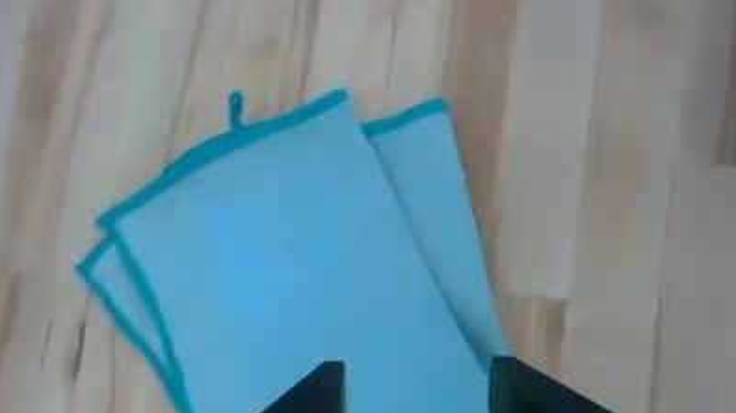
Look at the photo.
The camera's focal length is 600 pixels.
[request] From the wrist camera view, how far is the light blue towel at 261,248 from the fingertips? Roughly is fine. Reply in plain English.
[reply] The gap between the jaw tips and the light blue towel at 261,248 is about 9 in.
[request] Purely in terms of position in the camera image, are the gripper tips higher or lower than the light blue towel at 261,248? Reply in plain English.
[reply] In the camera image, the gripper tips appear lower than the light blue towel at 261,248.
